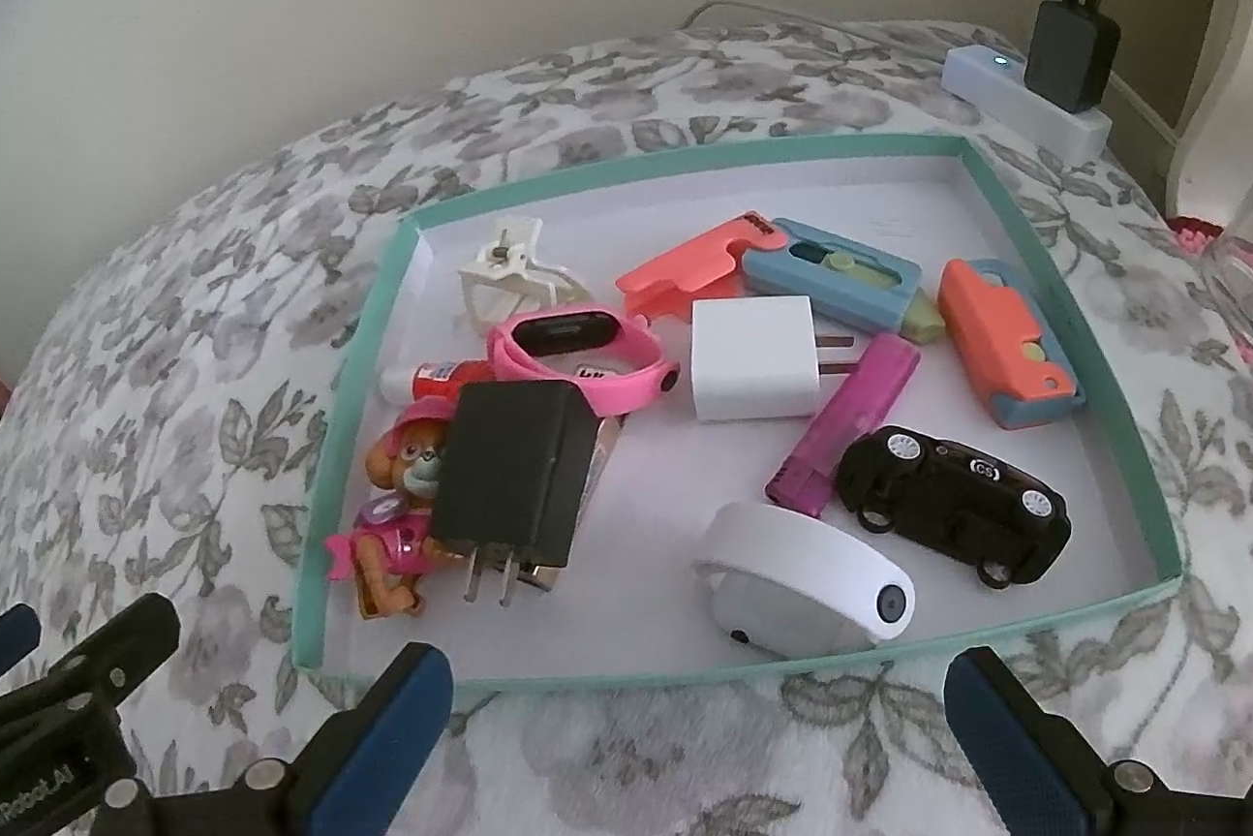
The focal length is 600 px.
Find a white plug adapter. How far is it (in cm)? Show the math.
Position in the image: (751, 358)
Endpoints: (690, 362), (817, 355)
Size in the image = √((817 - 690)² + (362 - 355)²) = 127 px
Physical size ≈ 4.2 cm
Depth = focal length · physical size / size in the image = 600 · 4.2 / 127 = 19.8 cm
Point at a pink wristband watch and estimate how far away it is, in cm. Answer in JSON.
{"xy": [577, 354], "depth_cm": 23.4}
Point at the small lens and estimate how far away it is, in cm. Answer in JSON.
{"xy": [891, 603], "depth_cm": 14.2}
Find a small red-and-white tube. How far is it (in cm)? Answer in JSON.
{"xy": [437, 378], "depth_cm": 21.8}
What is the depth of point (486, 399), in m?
0.17
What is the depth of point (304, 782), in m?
0.06
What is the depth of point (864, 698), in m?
0.17
